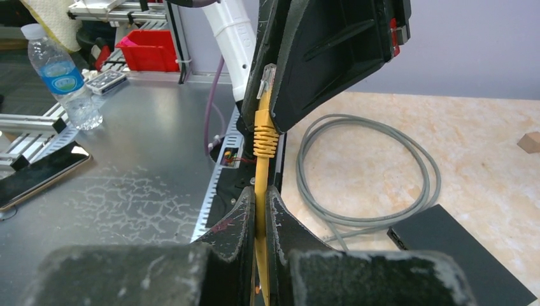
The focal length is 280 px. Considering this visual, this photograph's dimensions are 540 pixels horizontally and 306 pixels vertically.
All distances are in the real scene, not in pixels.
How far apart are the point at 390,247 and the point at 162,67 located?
743 mm

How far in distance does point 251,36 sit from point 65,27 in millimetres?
1172

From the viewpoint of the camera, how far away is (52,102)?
82.68 inches

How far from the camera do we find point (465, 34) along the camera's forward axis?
0.651 meters

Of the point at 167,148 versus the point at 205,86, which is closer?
the point at 167,148

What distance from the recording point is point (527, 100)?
0.683m

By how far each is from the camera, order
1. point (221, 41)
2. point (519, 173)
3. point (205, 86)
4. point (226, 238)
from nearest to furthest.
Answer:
point (226, 238), point (221, 41), point (519, 173), point (205, 86)

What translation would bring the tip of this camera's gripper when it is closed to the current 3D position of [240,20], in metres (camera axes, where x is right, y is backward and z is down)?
(-0.042, -0.273, -0.227)

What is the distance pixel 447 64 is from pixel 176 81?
726mm

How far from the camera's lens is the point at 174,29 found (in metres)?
0.706

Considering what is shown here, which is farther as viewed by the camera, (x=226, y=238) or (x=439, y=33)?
(x=439, y=33)

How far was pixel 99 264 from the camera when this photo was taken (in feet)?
0.105

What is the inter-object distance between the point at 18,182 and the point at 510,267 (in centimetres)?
83.0

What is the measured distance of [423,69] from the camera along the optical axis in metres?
0.724

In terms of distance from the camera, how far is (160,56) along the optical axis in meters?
0.778

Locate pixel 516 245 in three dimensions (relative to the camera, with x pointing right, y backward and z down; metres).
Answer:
(0.379, -0.420, 0.139)

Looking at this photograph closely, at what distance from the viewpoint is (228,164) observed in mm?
548

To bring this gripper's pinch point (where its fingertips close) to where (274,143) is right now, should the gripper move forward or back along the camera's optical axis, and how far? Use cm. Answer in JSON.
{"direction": "back", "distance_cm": 1.8}

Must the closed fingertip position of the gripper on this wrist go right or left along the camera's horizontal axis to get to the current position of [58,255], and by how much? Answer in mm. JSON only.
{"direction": "left", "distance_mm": 22}

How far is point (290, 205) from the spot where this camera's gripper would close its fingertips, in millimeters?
342

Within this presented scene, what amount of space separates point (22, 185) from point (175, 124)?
0.300m

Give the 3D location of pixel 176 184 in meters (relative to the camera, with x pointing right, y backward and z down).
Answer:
(-0.176, -0.513, 0.055)

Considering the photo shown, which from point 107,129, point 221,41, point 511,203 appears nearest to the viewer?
point 221,41

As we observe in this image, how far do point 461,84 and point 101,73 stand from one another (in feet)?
3.317

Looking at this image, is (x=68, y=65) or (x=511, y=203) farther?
(x=68, y=65)

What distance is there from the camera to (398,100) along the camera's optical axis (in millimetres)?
696

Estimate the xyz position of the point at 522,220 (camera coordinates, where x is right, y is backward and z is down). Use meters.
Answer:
(0.417, -0.450, 0.108)
